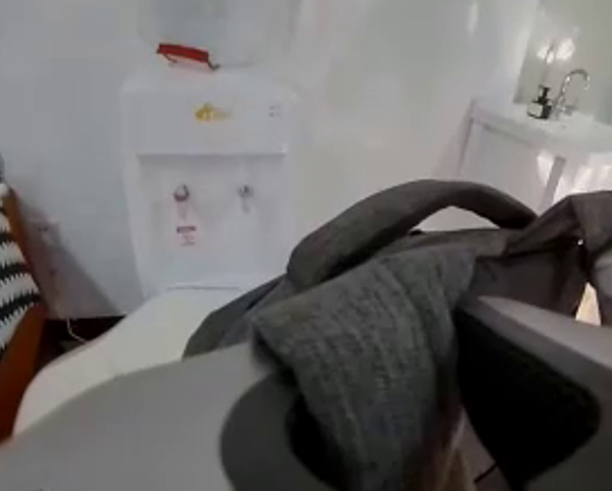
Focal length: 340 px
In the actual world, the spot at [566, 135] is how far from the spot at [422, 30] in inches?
22.4 inches.
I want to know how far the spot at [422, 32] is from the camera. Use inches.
31.5 inches.
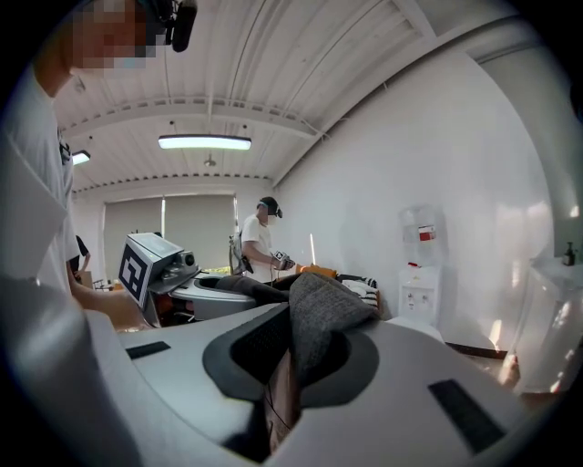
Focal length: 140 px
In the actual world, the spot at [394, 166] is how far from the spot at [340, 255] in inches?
48.6 inches.
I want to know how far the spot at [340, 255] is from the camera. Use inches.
70.2 inches.
